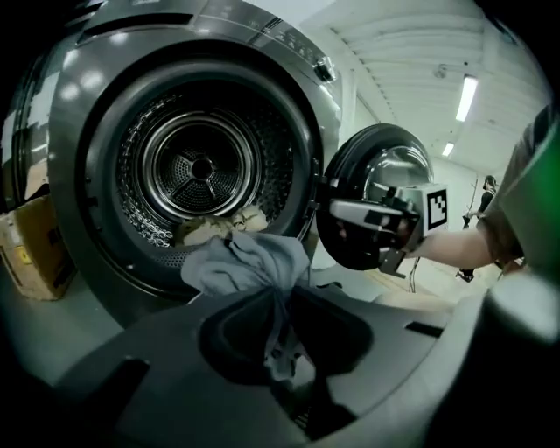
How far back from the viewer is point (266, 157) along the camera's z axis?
2.015 feet

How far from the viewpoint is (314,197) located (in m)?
0.33

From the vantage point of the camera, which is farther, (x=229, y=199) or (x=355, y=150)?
(x=229, y=199)

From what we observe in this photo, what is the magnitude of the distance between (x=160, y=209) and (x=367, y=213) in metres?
0.71

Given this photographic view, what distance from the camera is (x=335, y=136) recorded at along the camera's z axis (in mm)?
302

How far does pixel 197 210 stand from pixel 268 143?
18.56 inches

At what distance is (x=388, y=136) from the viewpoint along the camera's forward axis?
0.790ft

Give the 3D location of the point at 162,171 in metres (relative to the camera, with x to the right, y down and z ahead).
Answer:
(-0.505, -0.218, 0.431)

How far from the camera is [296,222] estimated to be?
35.4cm

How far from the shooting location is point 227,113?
0.46 meters

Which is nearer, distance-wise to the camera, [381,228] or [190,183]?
[381,228]

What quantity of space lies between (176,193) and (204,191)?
13.1 centimetres

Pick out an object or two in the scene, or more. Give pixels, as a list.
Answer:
- cardboard box [31,255]
- grey-blue garment [249,263]

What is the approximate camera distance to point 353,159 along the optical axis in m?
0.27

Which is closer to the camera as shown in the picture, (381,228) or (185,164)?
(381,228)

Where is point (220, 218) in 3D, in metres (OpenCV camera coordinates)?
(-0.258, -0.020, 0.541)

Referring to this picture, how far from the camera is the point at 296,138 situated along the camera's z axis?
25.0cm

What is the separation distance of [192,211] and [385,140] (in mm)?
775
